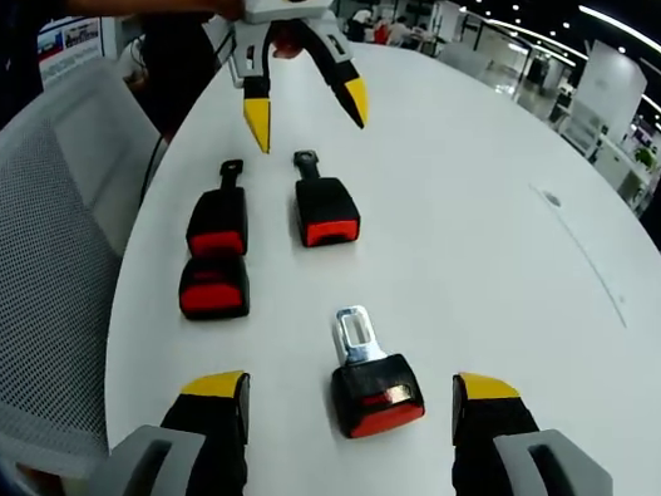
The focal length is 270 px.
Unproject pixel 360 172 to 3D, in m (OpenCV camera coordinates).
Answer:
(0.036, -0.092, 0.315)

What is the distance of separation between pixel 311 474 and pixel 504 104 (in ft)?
3.721

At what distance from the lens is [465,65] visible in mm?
1085

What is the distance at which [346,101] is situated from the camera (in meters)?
0.218

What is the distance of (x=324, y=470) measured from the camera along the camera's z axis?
0.409ft

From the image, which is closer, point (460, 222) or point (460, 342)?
point (460, 342)

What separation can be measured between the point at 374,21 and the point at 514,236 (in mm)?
5664

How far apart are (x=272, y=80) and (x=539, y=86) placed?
5.793 metres

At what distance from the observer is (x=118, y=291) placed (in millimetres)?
186

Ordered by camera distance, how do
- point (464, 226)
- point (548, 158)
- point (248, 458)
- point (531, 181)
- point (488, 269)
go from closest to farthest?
point (248, 458), point (488, 269), point (464, 226), point (531, 181), point (548, 158)

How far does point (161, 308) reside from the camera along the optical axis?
0.184 meters

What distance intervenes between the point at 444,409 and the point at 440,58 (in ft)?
5.888

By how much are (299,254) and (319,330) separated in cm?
7.2

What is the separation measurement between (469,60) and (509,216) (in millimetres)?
1386

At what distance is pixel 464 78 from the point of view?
0.926 meters

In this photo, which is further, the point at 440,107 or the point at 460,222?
the point at 440,107

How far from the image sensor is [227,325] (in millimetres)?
183

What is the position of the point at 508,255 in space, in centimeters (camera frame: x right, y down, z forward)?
(19.9, 0.9, 25.1)

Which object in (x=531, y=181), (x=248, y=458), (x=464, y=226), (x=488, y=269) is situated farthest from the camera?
(x=531, y=181)

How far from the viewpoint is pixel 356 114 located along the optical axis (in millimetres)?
223

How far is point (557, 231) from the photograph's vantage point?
29.4 cm

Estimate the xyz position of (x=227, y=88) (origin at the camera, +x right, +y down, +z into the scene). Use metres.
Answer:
(-0.251, -0.382, 0.524)

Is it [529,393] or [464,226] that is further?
[464,226]
